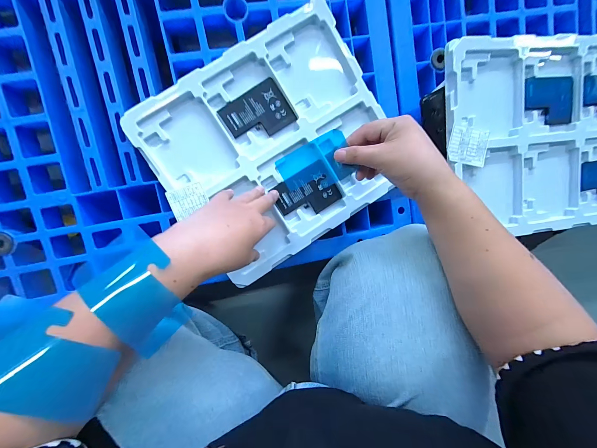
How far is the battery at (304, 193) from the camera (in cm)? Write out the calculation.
Edges: (275, 203), (340, 191)
Real size: about 9.7 cm
Size in pixels = sqrt((340 - 275)^2 + (203 - 191)^2) = 66 px
Focal length: about 250 px
Distance = focal length * real size / size in pixels = 250 * 9.7 / 66 = 36.7 cm
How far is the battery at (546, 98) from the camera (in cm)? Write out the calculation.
Edges: (550, 77), (550, 125)
Real size: about 7.1 cm
Size in pixels = 125 - 77 = 48 px
Distance = focal length * real size / size in pixels = 250 * 7.1 / 48 = 37.0 cm
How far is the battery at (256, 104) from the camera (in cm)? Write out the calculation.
Edges: (229, 131), (285, 97)
Real size: about 9.0 cm
Size in pixels = sqrt((285 - 229)^2 + (131 - 97)^2) = 66 px
Distance = focal length * real size / size in pixels = 250 * 9.0 / 66 = 34.1 cm
